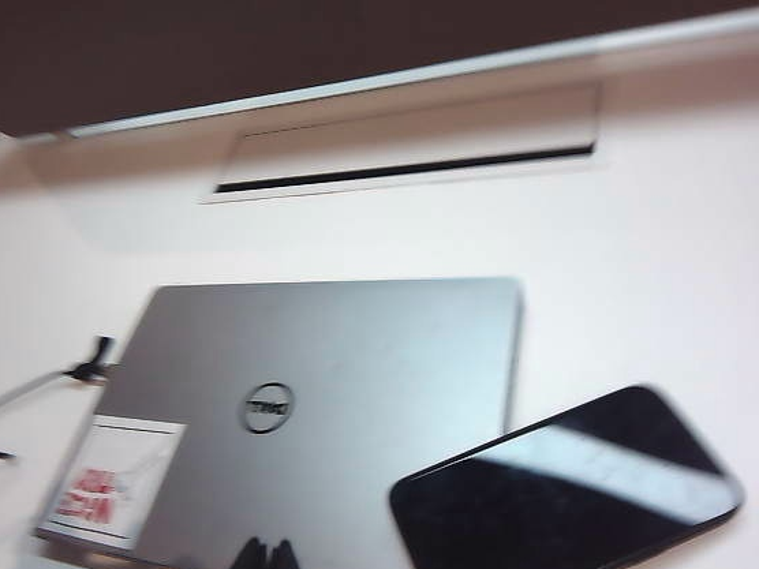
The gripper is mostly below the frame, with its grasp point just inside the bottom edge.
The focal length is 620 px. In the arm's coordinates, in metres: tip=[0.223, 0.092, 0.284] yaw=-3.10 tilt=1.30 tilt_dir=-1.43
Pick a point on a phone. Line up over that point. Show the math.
Phone: at (561, 498)
Spot straight below the gripper: below the image
Error right in the image ≈ 0.048 m
Error up in the image ≈ 0.116 m
Image right, in the arm's axes = (cos(yaw), sin(yaw)) = (cos(-3.10), sin(-3.10)) = (-0.999, -0.042)
Image up, in the arm's axes = (-sin(yaw), cos(yaw)) = (0.042, -0.999)
Move = error right * image right + error up * image up = 0.048 * (-0.999, -0.042) + 0.116 * (0.042, -0.999) = (-0.043, -0.118) m
Goal = tip + move = (0.223, 0.092) + (-0.043, -0.118) = (0.180, -0.026) m
Length of the move = sqrt((-0.043)^2 + (-0.118)^2) = 0.126 m
Lined up before moving (within 0.02 m)? 0.126 >= 0.02, so no
